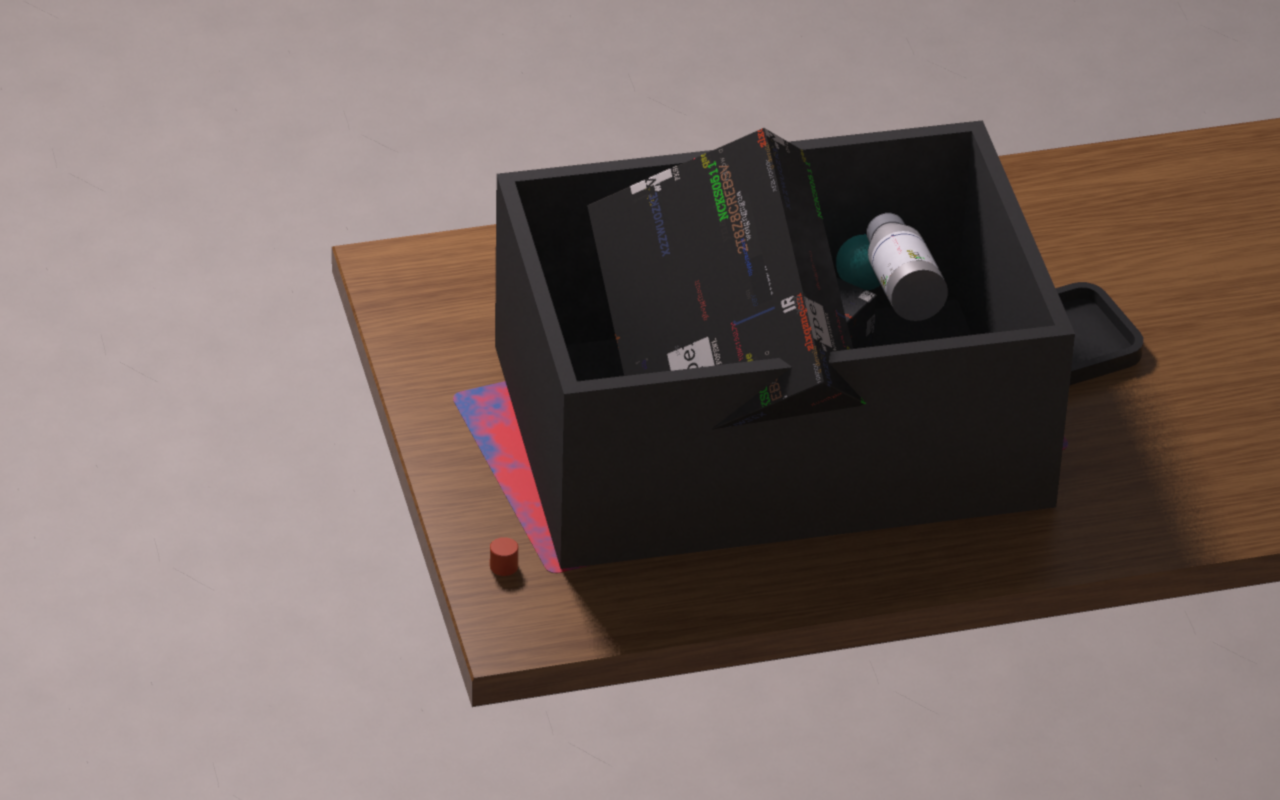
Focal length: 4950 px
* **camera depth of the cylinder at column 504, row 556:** 11.9 ft
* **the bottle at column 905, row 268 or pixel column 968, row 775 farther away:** pixel column 968, row 775
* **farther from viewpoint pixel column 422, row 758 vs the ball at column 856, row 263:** pixel column 422, row 758
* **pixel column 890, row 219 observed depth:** 12.4 ft
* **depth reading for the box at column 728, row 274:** 11.9 ft
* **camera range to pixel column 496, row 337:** 12.6 ft
